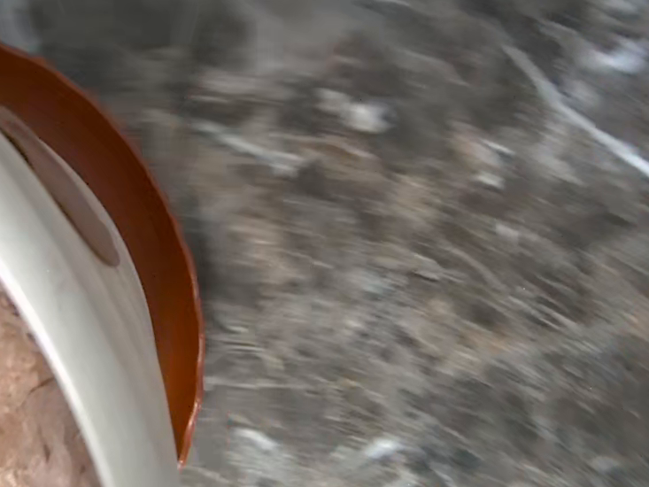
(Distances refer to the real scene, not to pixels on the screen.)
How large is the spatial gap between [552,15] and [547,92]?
0.096 ft

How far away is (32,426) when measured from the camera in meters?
0.11

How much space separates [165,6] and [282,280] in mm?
114

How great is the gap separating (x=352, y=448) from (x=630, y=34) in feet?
0.65

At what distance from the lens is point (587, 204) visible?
0.938ft

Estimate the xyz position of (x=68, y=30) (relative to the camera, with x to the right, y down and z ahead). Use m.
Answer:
(-0.101, -0.079, 0.218)

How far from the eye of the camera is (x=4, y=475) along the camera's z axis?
109mm

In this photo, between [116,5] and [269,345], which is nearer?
[116,5]

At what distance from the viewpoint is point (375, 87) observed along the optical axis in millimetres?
256

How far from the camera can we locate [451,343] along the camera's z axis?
10.77 inches

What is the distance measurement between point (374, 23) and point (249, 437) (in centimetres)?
16.7

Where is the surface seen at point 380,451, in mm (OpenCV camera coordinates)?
(19, 81, 268)

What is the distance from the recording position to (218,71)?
0.776 ft

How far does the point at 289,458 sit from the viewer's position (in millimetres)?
257

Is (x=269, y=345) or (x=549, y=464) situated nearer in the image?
(x=269, y=345)

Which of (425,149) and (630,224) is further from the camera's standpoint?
(630,224)

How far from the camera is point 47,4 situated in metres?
0.21

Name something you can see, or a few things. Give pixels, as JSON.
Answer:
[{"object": "saucer", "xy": [119, 189]}]
